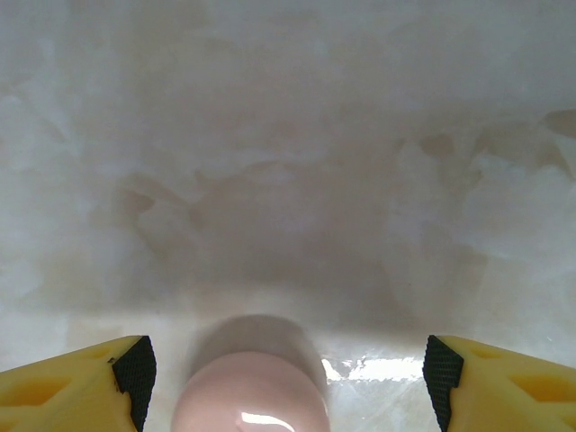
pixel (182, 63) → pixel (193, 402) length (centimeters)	10.7
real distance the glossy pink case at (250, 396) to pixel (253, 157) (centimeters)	7.3
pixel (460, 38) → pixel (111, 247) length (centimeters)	12.7
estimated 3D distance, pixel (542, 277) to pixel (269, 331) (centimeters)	8.7
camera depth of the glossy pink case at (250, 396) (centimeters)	10.8
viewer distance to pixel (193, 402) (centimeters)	11.2
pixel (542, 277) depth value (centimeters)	10.8
